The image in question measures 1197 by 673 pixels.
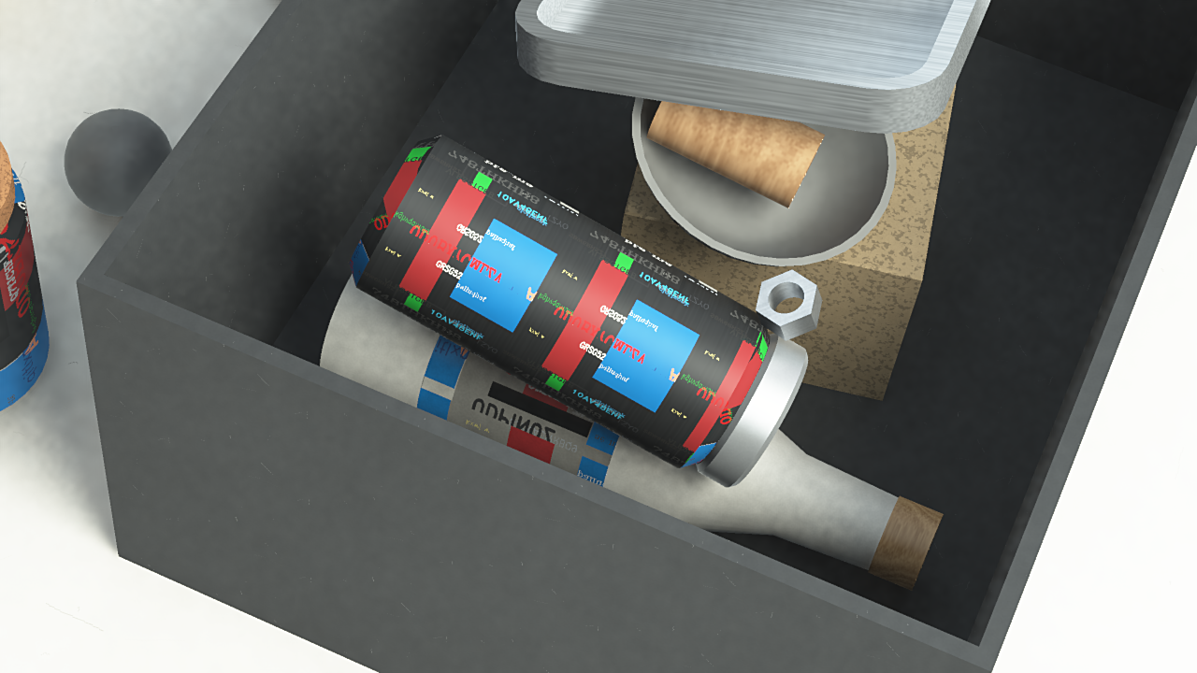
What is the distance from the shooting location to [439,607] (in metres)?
0.801

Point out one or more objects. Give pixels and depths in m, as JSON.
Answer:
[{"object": "cylinder", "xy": [740, 146], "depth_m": 0.844}, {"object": "ball", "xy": [114, 159], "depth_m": 0.932}]

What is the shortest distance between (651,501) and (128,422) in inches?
7.50

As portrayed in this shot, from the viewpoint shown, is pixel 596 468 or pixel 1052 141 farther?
pixel 1052 141

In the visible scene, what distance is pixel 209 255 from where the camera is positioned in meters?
0.825

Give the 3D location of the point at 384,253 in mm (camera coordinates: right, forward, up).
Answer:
(-71, 796, 27)

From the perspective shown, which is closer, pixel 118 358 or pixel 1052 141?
pixel 118 358

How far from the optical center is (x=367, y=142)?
94.6 cm

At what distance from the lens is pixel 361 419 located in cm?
72.9

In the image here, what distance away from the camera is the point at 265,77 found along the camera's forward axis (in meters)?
0.807

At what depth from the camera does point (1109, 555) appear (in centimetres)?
91.4

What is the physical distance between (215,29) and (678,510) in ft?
1.042

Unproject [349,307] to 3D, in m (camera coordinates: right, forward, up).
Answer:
(-0.091, 0.878, 0.011)

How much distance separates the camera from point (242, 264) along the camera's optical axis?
0.861m

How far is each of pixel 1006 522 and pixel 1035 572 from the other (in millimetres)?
22

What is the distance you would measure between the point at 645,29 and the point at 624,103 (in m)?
0.151

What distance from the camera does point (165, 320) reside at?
0.733m

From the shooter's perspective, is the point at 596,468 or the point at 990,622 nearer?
the point at 990,622
